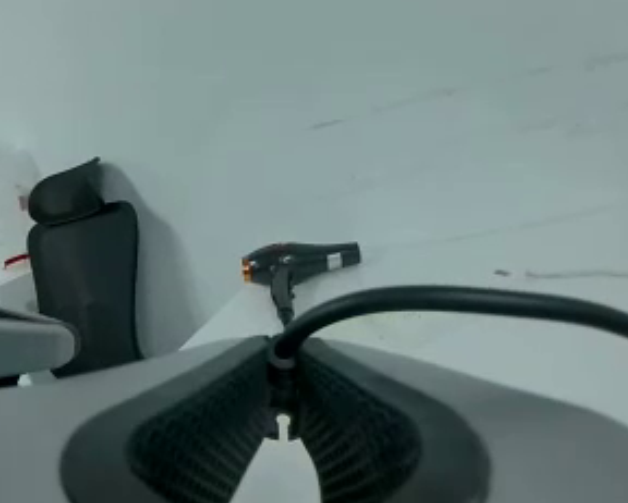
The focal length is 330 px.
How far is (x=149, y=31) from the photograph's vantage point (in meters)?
0.692

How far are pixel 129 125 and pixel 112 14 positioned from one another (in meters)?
0.352

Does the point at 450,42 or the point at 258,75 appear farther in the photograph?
the point at 258,75

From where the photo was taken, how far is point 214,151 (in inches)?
30.04

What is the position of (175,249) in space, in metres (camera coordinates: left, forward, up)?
(0.392, 0.896, -0.002)

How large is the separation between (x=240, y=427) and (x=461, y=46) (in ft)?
2.370

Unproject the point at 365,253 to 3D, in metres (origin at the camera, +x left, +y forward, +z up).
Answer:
(-0.115, 0.746, -0.006)

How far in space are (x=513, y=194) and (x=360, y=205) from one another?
12.94 inches

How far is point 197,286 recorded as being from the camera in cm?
91.7

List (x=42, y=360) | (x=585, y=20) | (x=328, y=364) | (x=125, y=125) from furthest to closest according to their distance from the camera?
(x=125, y=125) > (x=585, y=20) > (x=42, y=360) > (x=328, y=364)

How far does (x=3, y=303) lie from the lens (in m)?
0.849

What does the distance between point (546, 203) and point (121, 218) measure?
1.032 m

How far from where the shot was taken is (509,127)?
1.926 ft

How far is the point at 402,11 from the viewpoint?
0.553 m

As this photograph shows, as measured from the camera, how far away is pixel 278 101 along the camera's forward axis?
682 millimetres

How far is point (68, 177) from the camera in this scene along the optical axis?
804mm

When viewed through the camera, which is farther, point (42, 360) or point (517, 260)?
point (517, 260)

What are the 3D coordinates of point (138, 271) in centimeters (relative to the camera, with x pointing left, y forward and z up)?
(54.6, 96.6, -7.7)

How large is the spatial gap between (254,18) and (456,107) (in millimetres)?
498

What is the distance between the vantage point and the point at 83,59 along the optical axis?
772 millimetres

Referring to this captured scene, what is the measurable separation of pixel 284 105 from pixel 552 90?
57.8 cm

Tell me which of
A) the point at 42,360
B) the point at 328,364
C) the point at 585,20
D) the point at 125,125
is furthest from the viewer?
the point at 125,125

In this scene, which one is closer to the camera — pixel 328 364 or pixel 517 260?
pixel 328 364
